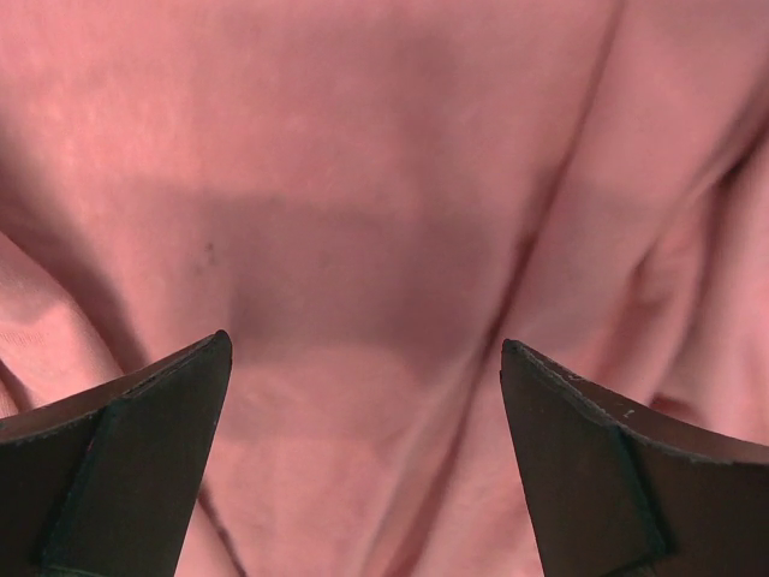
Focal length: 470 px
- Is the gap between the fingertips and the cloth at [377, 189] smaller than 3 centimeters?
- no
